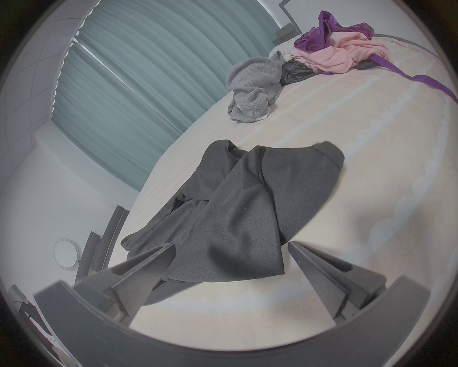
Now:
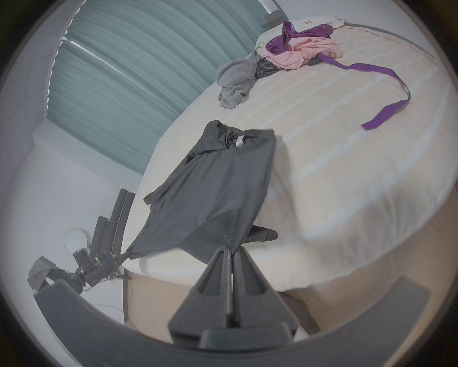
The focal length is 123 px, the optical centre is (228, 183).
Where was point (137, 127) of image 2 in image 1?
[138, 143]
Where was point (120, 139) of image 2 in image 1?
[120, 153]
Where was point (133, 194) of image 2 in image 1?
[127, 214]
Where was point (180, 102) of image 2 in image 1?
[184, 119]
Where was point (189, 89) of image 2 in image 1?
[195, 105]
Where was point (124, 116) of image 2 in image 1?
[126, 130]
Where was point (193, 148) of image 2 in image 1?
[184, 186]
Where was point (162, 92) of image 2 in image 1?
[165, 107]
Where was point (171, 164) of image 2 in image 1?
[159, 197]
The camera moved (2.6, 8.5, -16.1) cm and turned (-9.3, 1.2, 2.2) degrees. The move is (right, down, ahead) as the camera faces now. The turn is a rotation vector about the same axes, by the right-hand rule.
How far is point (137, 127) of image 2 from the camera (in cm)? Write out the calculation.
Match in image 1: (138, 143)
Lens distortion: too large to triangulate
Depth ≈ 152.6 cm
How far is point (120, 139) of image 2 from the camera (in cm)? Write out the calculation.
Match in image 1: (120, 153)
Lens distortion: too large to triangulate
Depth ≈ 160.3 cm
